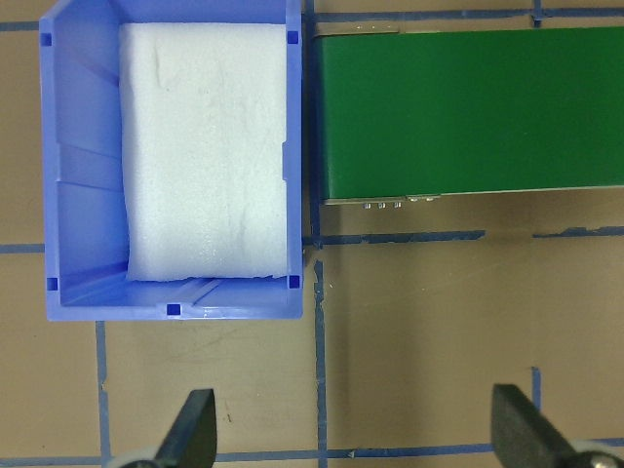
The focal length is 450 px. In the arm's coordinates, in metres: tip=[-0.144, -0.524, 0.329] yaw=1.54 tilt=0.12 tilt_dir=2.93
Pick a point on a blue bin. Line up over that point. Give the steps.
Blue bin: pixel (88, 287)
Going straight down, the gripper lands at: (322, 289)
Gap right in the image ≈ -0.207 m
Gap up in the image ≈ 0.019 m
Image right, in the arm's axes = (cos(yaw), sin(yaw)) = (cos(1.54), sin(1.54)) = (0.031, 1.000)
Image up, in the arm's axes = (-sin(yaw), cos(yaw)) = (-1.000, 0.031)
Move = gap right · image right + gap up · image up = -0.207 · (0.031, 1.000) + 0.019 · (-1.000, 0.031) = (-0.025, -0.206) m
Goal = tip + move = (-0.144, -0.524) + (-0.025, -0.206) = (-0.169, -0.730) m
Length of the move = √((-0.025)² + (-0.206)²) = 0.208 m
Lined up to begin with (within 0.02 m)? 0.208 ≥ 0.02, so no
